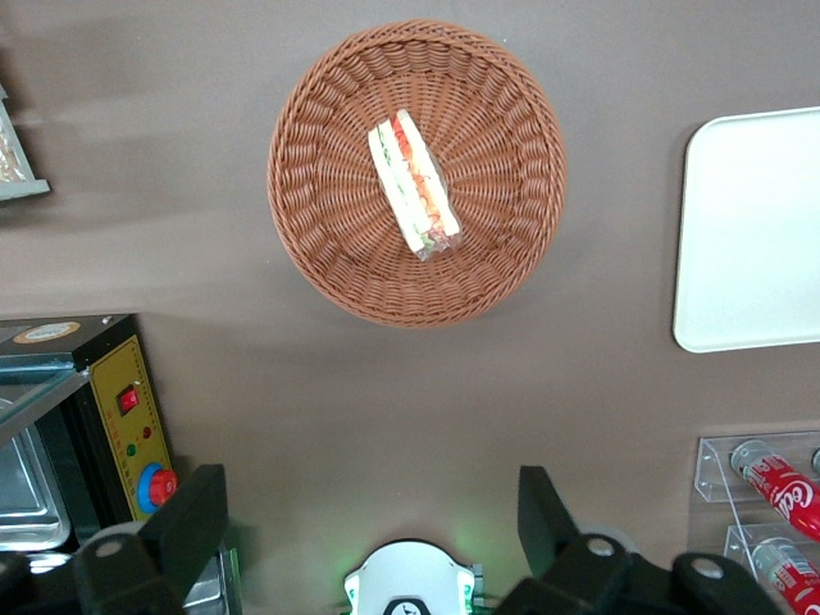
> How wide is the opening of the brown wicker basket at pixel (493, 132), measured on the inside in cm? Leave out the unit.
27.2
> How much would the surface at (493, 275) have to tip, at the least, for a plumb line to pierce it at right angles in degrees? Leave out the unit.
57
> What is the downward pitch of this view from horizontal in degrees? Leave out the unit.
71
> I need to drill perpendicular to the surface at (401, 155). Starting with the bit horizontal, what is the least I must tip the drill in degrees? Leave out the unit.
45
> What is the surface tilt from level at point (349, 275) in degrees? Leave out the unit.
56
